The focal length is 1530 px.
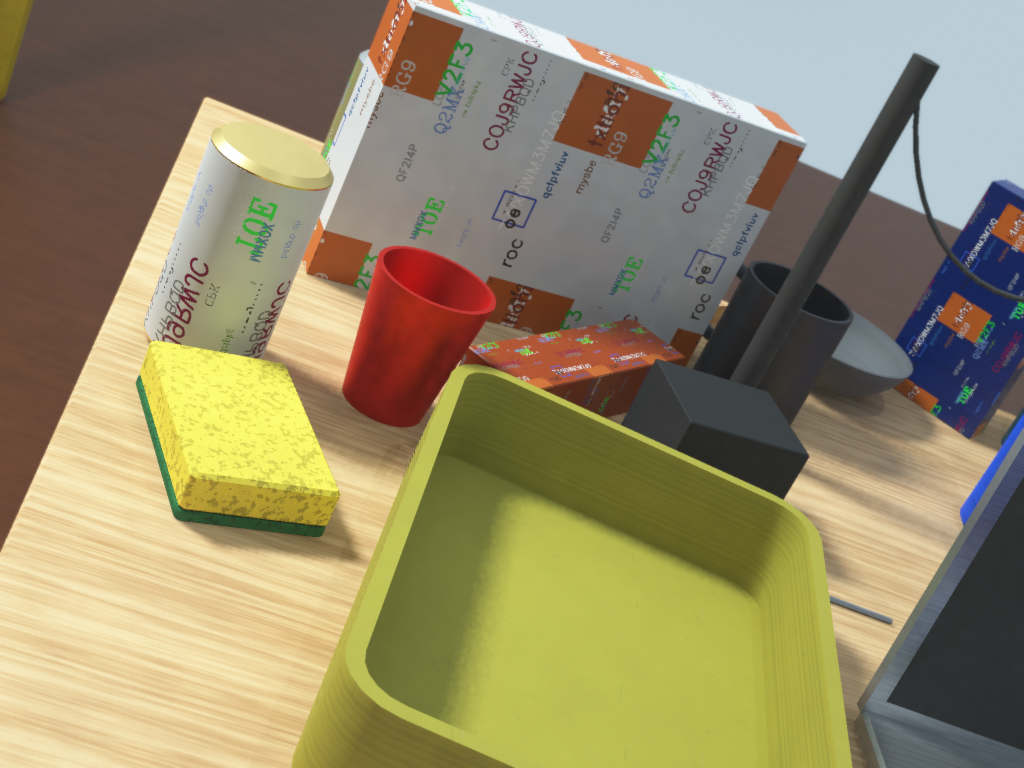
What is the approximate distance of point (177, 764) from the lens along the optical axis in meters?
0.561

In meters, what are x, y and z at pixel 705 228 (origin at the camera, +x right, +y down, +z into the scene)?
(0.130, -0.105, 1.027)

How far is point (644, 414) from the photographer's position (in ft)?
3.006

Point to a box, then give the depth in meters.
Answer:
[971, 321], 1.207 meters

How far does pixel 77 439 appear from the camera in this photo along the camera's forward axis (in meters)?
0.709

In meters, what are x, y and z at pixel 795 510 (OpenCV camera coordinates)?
(0.154, 0.069, 0.829)

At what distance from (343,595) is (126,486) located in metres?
0.111

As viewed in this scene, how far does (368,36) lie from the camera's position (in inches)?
181.90

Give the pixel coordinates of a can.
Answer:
(239, 241)

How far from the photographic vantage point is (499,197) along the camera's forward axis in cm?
97.3

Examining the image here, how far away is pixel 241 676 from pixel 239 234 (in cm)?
24.6

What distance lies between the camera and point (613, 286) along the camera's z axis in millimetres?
1033

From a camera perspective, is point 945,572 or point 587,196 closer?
point 945,572

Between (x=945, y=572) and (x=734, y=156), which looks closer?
(x=945, y=572)

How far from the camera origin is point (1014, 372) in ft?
3.930

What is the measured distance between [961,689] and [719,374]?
0.342 m

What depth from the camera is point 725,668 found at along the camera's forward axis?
2.525 feet

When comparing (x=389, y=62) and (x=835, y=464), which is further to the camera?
(x=835, y=464)

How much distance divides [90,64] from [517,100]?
2.763 m
